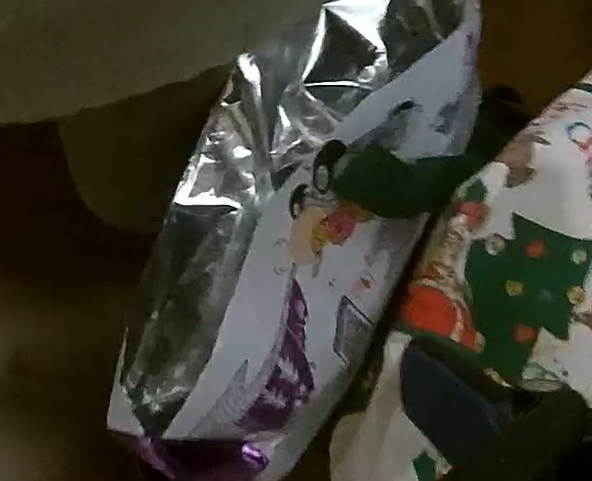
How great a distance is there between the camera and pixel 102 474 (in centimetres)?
17.6

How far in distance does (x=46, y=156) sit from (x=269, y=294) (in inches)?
3.53

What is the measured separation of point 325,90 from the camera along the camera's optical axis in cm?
13.5

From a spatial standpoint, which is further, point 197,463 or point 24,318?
point 24,318

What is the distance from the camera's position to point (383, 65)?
0.456ft

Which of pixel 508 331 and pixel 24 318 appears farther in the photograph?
pixel 24 318

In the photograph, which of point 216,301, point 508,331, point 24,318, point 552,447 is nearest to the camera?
point 552,447

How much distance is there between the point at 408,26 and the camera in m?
0.142

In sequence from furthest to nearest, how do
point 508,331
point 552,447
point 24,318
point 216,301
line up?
point 24,318, point 508,331, point 216,301, point 552,447

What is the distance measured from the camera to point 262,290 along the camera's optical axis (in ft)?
0.432

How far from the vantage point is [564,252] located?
15.7cm

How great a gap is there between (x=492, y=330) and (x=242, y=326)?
0.060 metres

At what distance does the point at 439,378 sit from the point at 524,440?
0.042 m

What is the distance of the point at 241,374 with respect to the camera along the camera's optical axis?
0.130 m

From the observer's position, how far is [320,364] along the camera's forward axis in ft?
0.471

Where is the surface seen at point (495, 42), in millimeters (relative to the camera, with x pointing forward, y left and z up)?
(235, -73, 69)

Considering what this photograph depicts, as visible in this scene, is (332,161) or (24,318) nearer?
(332,161)

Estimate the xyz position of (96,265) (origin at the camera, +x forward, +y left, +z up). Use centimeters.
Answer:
(18.5, 5.4, -0.7)

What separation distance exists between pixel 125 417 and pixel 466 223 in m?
0.085

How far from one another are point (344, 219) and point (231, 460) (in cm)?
5.4

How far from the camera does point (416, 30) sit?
143mm

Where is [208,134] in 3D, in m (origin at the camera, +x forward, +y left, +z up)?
(0.129, 0.016, 0.020)

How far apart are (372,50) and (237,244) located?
49 millimetres
